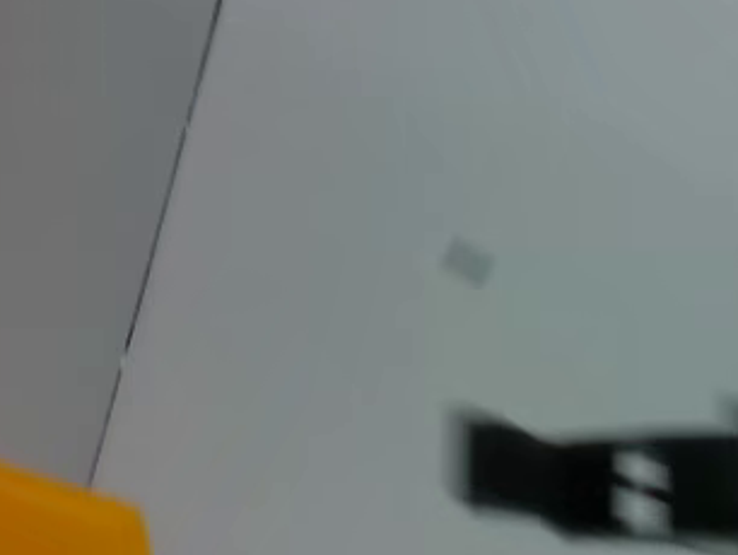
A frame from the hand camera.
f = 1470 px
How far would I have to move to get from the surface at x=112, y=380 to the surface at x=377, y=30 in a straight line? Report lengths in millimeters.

It comes to 274 mm.

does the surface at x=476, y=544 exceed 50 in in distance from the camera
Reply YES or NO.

NO

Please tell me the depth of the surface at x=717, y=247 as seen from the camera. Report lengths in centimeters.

The surface at x=717, y=247 sits about 85.2 cm away.

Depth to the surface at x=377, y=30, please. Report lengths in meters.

Depth: 0.915 m.

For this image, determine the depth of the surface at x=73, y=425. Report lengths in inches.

Roughly 35.6 in.

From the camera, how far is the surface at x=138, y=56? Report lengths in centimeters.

Roughly 86.9 cm from the viewpoint.

